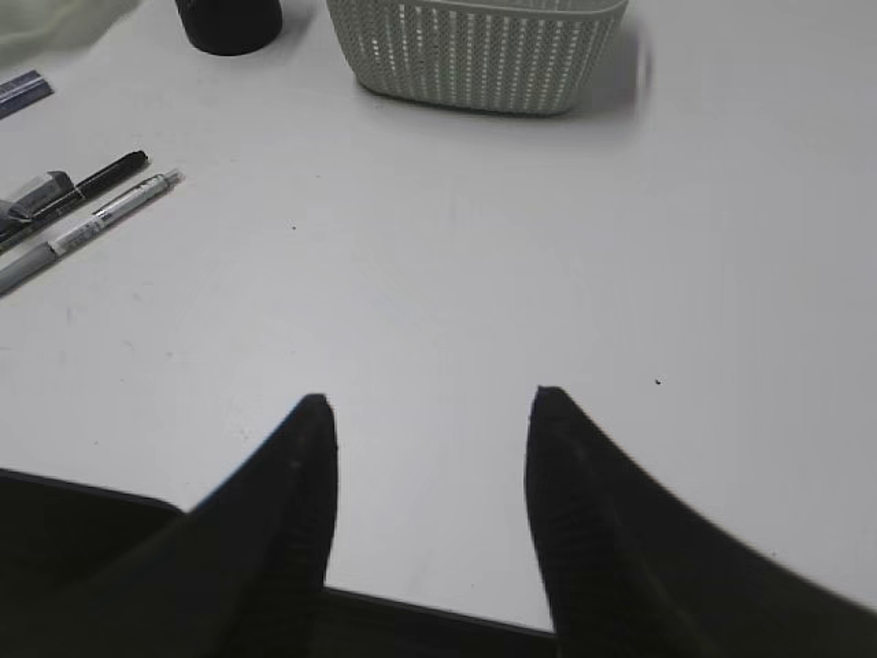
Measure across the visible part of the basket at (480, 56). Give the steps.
True span ≈ 17.6 cm
Opposite edges: (346, 58), (600, 58)
Span in pixels = 600 - 346 = 254 px
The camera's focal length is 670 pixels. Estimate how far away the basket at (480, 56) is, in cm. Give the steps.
Depth = focal length · true span / span in pixels = 670 · 17.6 / 254 = 46.4 cm
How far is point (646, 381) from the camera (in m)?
0.36
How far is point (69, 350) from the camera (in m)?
0.38
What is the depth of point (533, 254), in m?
0.41
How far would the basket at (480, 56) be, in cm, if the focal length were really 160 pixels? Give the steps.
Depth = focal length · true span / span in pixels = 160 · 17.6 / 254 = 11.1 cm
